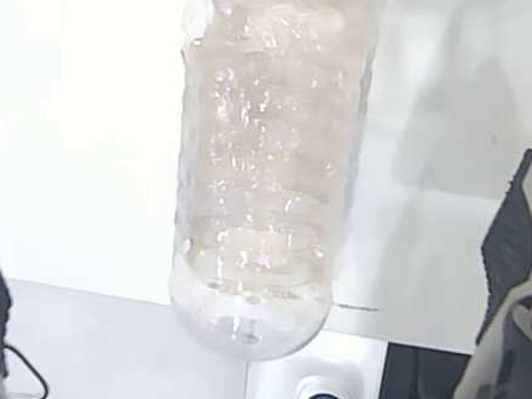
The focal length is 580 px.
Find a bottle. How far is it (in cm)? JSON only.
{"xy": [282, 39], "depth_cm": 18.8}
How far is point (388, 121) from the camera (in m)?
0.246
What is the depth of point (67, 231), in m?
0.291
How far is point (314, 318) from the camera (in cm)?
23.0
